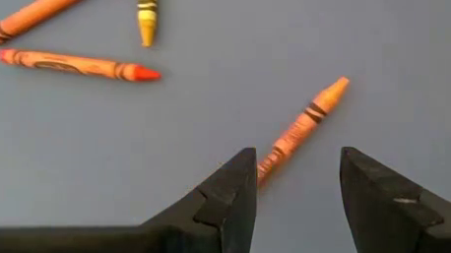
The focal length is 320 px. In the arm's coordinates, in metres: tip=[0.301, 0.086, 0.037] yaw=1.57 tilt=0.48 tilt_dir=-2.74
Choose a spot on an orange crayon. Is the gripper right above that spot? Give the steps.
Orange crayon: at (33, 13)
Going straight down, the gripper lands at: (311, 157)
Gap right in the picture: about -0.150 m
Gap up in the picture: about 0.076 m
Picture right, in the arm's axes = (cos(yaw), sin(yaw)) = (cos(1.57), sin(1.57)) = (0.001, 1.000)
Picture up, in the arm's axes = (-sin(yaw), cos(yaw)) = (-1.000, 0.001)
Move = gap right * picture right + gap up * picture up = -0.150 * (0.001, 1.000) + 0.076 * (-1.000, 0.001) = (-0.076, -0.150) m
Goal = tip + move = (0.301, 0.086) + (-0.076, -0.150) = (0.225, -0.064) m
Length of the move = sqrt((-0.076)^2 + (-0.150)^2) = 0.168 m
Lined up (within 0.02 m)? 0.168 >= 0.02, so no
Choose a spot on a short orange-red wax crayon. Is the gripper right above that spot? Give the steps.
Short orange-red wax crayon: at (32, 59)
Going straight down, the gripper lands at: (311, 157)
Gap right in the picture: about -0.148 m
Gap up in the picture: about 0.050 m
Picture right, in the arm's axes = (cos(yaw), sin(yaw)) = (cos(1.57), sin(1.57)) = (0.001, 1.000)
Picture up, in the arm's axes = (-sin(yaw), cos(yaw)) = (-1.000, 0.001)
Move = gap right * picture right + gap up * picture up = -0.148 * (0.001, 1.000) + 0.050 * (-1.000, 0.001) = (-0.050, -0.148) m
Goal = tip + move = (0.301, 0.086) + (-0.050, -0.148) = (0.251, -0.062) m
Length of the move = sqrt((-0.050)^2 + (-0.148)^2) = 0.156 m
Lined up (within 0.02 m)? 0.156 >= 0.02, so no
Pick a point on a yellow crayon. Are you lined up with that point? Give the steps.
Yellow crayon: at (148, 3)
Going straight down, the gripper lands at: (311, 157)
Gap right in the picture: about -0.083 m
Gap up in the picture: about 0.078 m
Picture right, in the arm's axes = (cos(yaw), sin(yaw)) = (cos(1.57), sin(1.57)) = (0.001, 1.000)
Picture up, in the arm's axes = (-sin(yaw), cos(yaw)) = (-1.000, 0.001)
Move = gap right * picture right + gap up * picture up = -0.083 * (0.001, 1.000) + 0.078 * (-1.000, 0.001) = (-0.078, -0.083) m
Goal = tip + move = (0.301, 0.086) + (-0.078, -0.083) = (0.223, 0.003) m
Length of the move = sqrt((-0.078)^2 + (-0.083)^2) = 0.114 m
Lined up (within 0.02 m)? 0.114 >= 0.02, so no
